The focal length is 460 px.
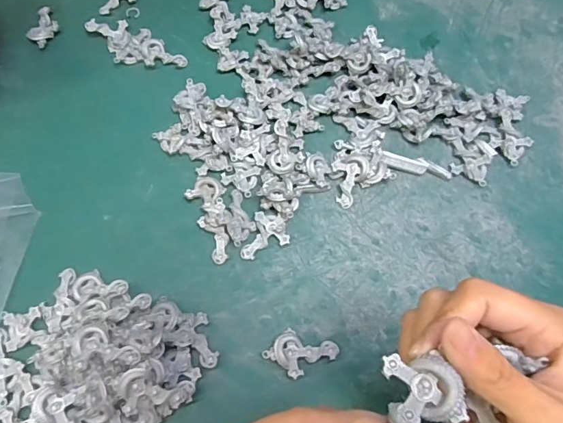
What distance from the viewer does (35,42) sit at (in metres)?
0.421

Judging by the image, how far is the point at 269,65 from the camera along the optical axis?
0.424 m

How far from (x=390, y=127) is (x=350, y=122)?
35mm

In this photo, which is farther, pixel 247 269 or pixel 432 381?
pixel 247 269

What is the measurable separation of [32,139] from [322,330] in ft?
0.966

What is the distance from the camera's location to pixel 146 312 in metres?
0.331

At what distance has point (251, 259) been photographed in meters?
0.360

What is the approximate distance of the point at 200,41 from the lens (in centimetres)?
43.9

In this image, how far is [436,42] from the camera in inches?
18.10

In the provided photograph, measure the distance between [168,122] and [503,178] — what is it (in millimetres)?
290

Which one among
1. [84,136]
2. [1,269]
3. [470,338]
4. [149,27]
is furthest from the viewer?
[149,27]

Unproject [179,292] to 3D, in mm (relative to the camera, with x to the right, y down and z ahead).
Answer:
(-79, 62, 349)

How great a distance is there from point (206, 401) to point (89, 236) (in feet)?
0.514

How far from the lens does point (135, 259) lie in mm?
358

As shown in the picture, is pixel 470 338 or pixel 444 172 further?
pixel 444 172

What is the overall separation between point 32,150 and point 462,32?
426 mm

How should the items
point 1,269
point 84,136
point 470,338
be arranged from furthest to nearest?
point 84,136
point 1,269
point 470,338

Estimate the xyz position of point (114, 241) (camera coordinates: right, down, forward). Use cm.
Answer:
(-13.6, 2.4, 36.2)

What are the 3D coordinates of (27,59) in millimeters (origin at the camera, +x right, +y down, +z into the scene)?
(-248, -148, 418)

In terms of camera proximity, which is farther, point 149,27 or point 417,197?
point 149,27

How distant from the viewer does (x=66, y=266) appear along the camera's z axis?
347 mm

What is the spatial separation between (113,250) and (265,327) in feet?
0.441

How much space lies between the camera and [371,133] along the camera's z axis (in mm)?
400
